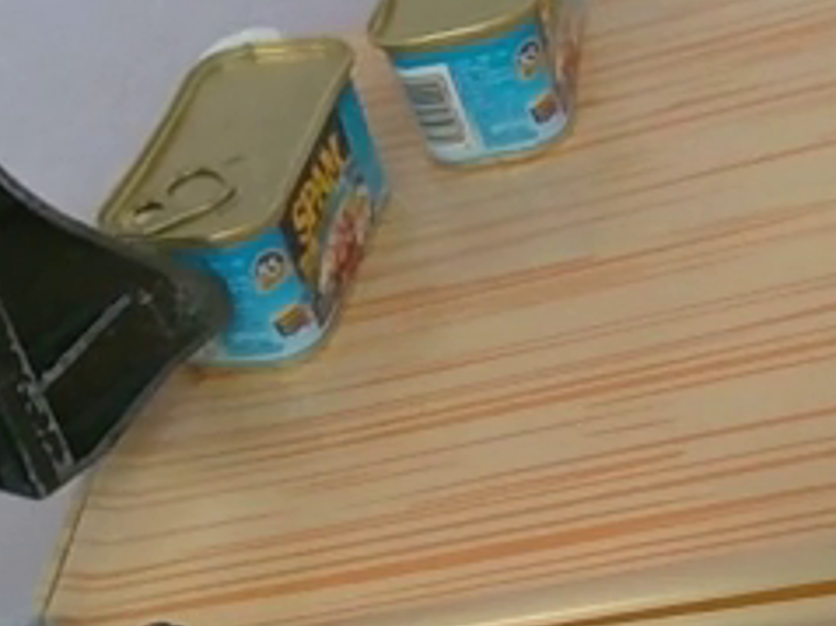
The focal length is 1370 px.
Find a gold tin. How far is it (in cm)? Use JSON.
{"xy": [260, 183], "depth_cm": 37.3}
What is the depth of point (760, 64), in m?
0.429
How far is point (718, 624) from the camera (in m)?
0.287
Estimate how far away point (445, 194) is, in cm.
43.0
